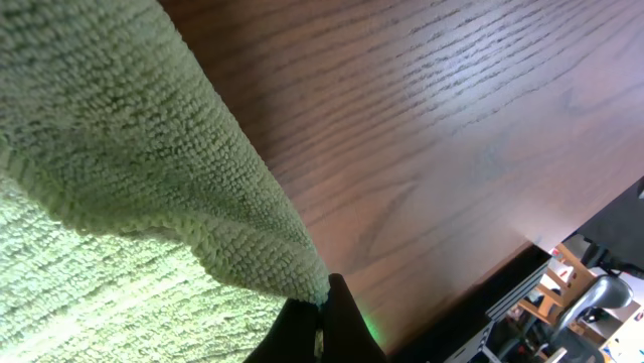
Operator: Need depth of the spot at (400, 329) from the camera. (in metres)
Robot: Measured from the camera, the spot at (400, 329) is 0.270 m away.
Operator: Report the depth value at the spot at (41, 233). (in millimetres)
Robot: Along the camera's viewing axis, the spot at (41, 233) is 83 mm out.
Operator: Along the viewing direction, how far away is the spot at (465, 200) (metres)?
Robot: From the viewpoint of this photo, the spot at (465, 200) is 0.216 m away.
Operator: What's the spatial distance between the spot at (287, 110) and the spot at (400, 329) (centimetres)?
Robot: A straight line from the spot at (287, 110) to the spot at (400, 329) would be 23.0 cm long.
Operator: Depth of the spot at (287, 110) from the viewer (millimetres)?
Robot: In this image, the depth of the spot at (287, 110) is roughly 111 mm.
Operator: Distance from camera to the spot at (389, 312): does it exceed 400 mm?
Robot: no
